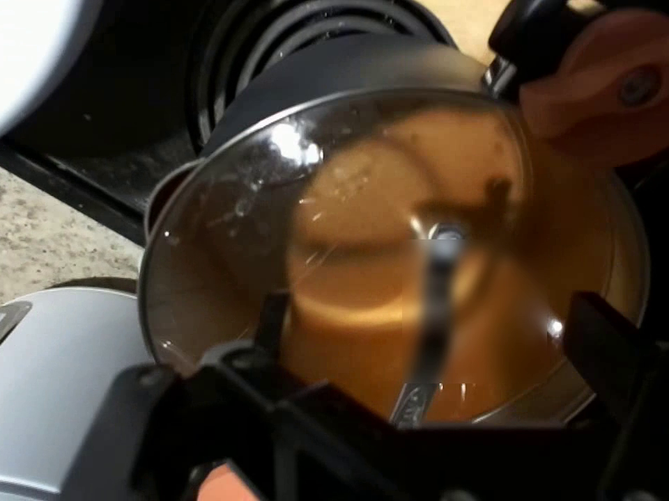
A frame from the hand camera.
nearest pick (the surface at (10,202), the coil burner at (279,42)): the coil burner at (279,42)
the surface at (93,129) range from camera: 0.33 meters
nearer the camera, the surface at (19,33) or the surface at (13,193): the surface at (19,33)
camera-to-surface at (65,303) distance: 0.40 meters
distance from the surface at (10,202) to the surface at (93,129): 0.13 meters
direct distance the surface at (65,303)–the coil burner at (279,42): 0.26 meters
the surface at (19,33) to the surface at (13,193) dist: 0.27 meters
